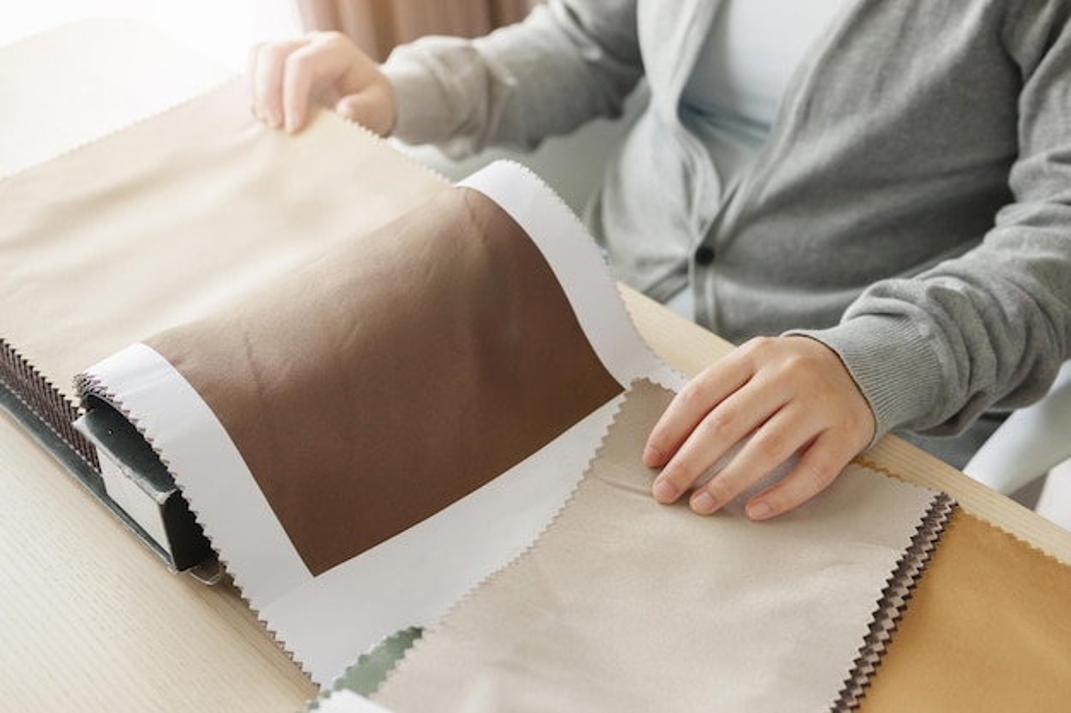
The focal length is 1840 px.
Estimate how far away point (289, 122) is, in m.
1.42
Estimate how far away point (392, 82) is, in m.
1.59
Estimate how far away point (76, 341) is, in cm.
119.7
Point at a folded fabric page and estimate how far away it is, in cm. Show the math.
Position in the image: (387, 411)
Opposite edges: (207, 529), (603, 272)
Span in pixels = sqrt((603 - 207)^2 + (529 - 272)^2) = 472 px
Physical span ≈ 29.0 cm
Distance from the camera = focal length * physical span / span in pixels = 1840 * 29.0 / 472 = 113.1 cm
